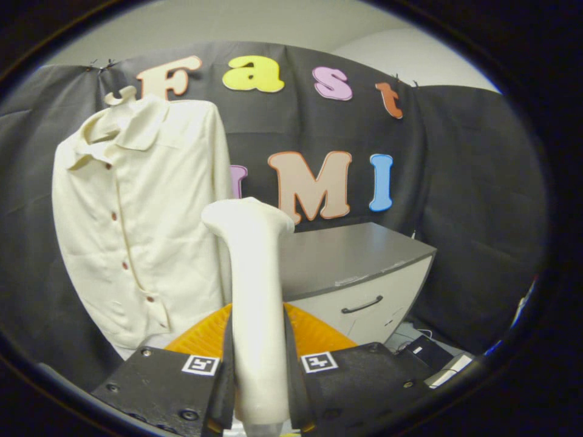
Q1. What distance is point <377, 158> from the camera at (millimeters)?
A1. Maybe 809 mm.

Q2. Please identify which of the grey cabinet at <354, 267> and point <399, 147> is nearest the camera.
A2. The grey cabinet at <354, 267> is closest.

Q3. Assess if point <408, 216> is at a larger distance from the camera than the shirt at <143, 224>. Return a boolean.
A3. true

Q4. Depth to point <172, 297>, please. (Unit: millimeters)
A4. Roughly 290 mm.

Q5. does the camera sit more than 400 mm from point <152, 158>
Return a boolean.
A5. false

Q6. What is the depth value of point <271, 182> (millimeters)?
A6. 704 mm, roughly.

